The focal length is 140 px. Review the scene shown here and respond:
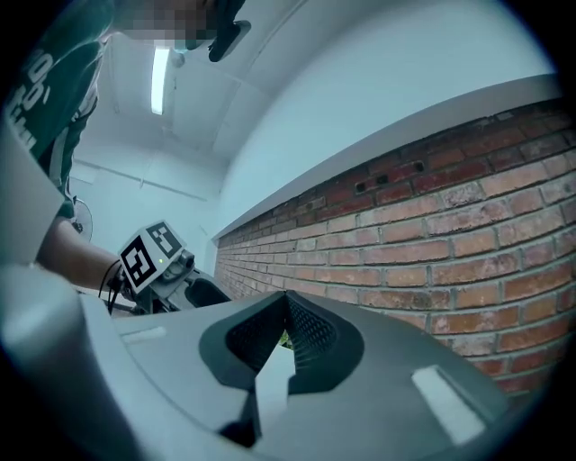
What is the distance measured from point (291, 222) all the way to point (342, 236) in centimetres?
31.0

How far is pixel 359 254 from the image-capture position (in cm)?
38.8

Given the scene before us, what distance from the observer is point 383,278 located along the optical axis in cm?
31.3

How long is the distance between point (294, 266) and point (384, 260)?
376mm

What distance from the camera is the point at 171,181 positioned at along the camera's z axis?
1939 millimetres

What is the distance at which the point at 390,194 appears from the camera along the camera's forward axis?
34.6cm

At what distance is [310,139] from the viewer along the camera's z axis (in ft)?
1.613

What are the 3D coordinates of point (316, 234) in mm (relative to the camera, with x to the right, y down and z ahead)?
(114, 30, 547)

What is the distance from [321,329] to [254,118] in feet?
8.034

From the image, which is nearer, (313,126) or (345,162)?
(345,162)

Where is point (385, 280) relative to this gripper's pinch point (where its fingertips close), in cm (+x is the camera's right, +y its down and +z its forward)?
(27.0, 9.1, 20.1)

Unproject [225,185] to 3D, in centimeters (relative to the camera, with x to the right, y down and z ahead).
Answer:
(-105.6, -69.3, 211.3)

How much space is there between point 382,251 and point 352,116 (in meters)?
0.426

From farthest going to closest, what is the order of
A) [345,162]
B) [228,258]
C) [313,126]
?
[228,258], [313,126], [345,162]

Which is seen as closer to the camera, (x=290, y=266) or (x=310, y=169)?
(x=310, y=169)

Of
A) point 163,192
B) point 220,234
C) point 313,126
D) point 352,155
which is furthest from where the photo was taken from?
point 163,192

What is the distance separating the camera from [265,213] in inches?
37.95

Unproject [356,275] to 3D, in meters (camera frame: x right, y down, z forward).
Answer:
(0.209, 0.146, 0.377)

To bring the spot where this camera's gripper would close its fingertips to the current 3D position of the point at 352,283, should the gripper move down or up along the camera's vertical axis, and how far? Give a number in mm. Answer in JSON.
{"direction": "down", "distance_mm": 120}

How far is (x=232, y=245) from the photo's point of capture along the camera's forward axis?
1460 millimetres

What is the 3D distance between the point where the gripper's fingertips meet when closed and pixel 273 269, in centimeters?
65.6

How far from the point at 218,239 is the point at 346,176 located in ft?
7.611

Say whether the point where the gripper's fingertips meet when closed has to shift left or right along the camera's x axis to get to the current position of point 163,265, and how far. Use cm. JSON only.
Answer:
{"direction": "left", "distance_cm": 16.4}

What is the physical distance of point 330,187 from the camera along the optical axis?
54.1cm

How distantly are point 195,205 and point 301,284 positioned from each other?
8.028 feet

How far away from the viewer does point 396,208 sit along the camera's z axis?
32.6 centimetres

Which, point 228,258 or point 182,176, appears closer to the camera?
point 228,258
